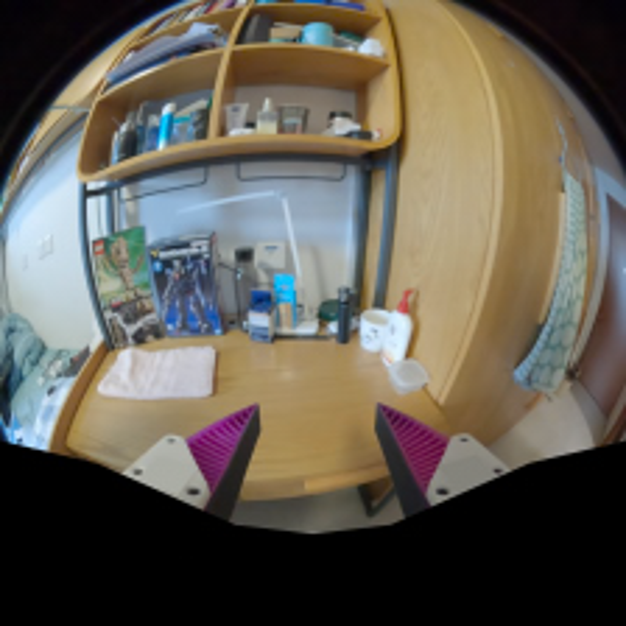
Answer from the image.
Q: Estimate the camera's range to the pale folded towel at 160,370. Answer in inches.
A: about 21.2 inches
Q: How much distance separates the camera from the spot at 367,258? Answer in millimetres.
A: about 815 millimetres
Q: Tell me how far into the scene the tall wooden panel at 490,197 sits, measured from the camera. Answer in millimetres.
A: about 285 millimetres
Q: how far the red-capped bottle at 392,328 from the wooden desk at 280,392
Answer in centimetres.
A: about 30.4 centimetres
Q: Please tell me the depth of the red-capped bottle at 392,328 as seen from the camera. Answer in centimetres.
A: about 57.1 centimetres
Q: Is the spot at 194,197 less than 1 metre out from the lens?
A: yes
